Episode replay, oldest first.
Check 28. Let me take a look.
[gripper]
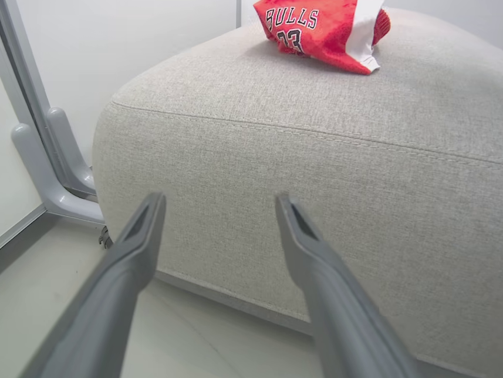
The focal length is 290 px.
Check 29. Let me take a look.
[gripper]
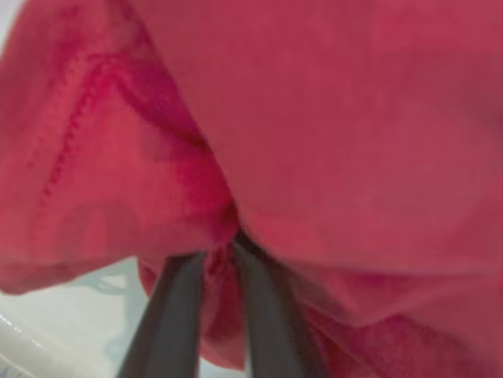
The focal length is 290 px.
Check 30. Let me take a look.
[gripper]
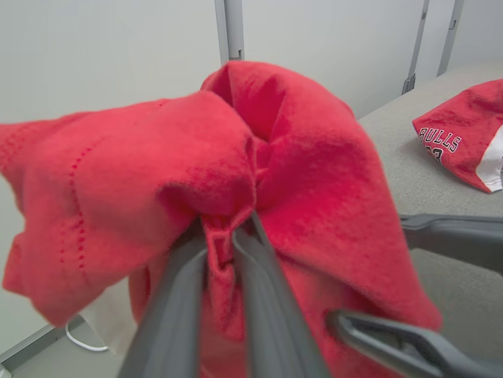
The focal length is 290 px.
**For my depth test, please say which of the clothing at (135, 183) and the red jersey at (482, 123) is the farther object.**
The red jersey is deeper.

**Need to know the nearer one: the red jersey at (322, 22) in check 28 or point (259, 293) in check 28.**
Closer: the red jersey at (322, 22) in check 28

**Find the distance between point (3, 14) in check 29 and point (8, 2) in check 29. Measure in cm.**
Estimated: 0.4 cm.

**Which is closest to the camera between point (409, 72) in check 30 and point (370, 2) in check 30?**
Point (370, 2) in check 30 is nearer.

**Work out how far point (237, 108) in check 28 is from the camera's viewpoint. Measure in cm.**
26.6 cm.

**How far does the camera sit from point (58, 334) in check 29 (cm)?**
Estimated at 13.8 cm.

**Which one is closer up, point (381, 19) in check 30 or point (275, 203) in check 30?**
Point (275, 203) in check 30 sits closer.

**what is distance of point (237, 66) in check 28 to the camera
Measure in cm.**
I'd estimate 31.5 cm.

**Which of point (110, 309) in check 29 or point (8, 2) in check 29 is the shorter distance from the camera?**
point (8, 2) in check 29

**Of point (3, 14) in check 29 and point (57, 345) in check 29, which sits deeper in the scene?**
Point (57, 345) in check 29, I'd say.

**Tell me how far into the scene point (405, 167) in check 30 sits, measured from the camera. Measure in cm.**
Approximately 46.6 cm.

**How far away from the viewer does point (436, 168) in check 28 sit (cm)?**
Depth: 22.0 cm.

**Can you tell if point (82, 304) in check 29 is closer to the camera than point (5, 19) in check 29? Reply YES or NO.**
NO.

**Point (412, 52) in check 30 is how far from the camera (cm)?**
133.6 cm, roughly.

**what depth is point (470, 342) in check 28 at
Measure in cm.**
Around 26.6 cm.

